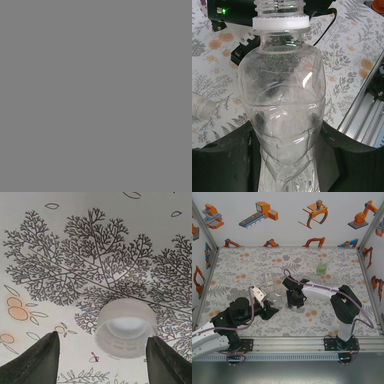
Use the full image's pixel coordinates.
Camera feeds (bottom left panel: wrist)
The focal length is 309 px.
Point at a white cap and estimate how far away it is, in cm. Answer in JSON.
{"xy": [125, 326], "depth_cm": 15.6}
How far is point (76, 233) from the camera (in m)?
0.134
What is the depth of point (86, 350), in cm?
18.2
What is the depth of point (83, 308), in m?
0.161
